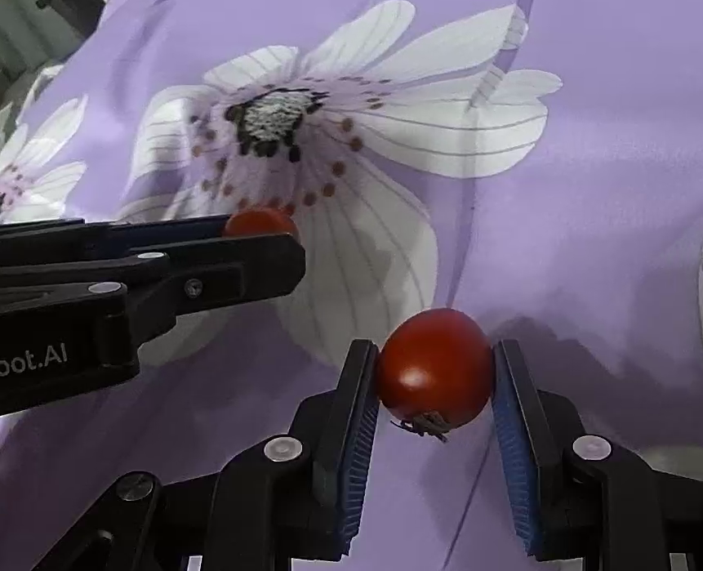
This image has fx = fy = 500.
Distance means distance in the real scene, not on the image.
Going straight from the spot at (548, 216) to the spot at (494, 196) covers 2.2 cm.
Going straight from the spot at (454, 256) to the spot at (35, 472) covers 22.1 cm.
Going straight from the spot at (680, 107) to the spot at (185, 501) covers 19.7 cm.
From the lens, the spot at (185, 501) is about 7.6 cm away.
